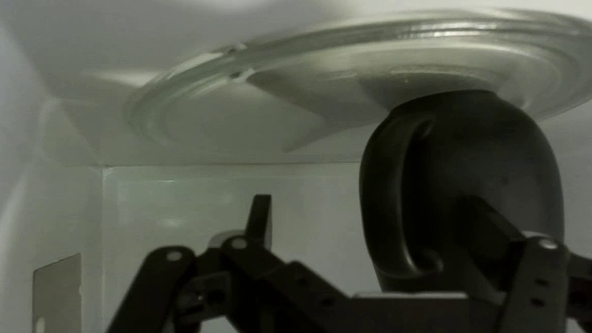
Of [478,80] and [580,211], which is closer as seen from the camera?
[478,80]

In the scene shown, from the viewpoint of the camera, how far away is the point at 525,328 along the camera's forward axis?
0.074 meters

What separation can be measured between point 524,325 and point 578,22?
4.32 inches

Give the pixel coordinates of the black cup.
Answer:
[508, 145]

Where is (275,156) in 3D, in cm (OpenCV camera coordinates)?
(-2.0, -0.9, 35.5)

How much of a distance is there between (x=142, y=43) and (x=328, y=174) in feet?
1.059

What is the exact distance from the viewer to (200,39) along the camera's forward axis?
0.125m

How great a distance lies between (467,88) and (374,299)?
0.137 meters

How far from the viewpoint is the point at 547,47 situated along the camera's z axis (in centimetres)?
14.7

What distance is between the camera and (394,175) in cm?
15.4

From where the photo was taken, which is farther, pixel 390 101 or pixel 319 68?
pixel 390 101

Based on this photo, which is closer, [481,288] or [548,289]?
[548,289]

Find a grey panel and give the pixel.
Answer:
(56,304)

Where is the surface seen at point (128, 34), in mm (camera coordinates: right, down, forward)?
(-54, -42, 120)

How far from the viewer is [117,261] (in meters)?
0.358

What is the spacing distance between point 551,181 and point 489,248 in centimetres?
6.7

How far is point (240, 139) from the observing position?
27.4cm

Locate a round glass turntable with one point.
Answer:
(202, 120)

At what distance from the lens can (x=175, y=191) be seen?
37.9 cm

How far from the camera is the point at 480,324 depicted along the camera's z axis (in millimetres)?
86
